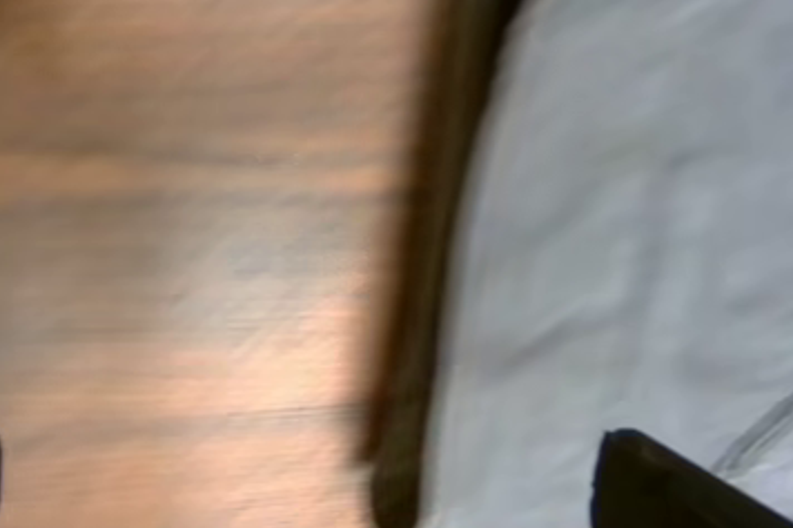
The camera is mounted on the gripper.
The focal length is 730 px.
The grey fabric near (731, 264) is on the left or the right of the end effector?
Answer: Right.
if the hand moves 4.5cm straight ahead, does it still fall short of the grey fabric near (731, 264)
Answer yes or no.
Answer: Yes.
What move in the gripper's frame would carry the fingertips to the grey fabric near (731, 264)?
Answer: Right: 11.2cm, down: 2.5cm, forward: 8.9cm.
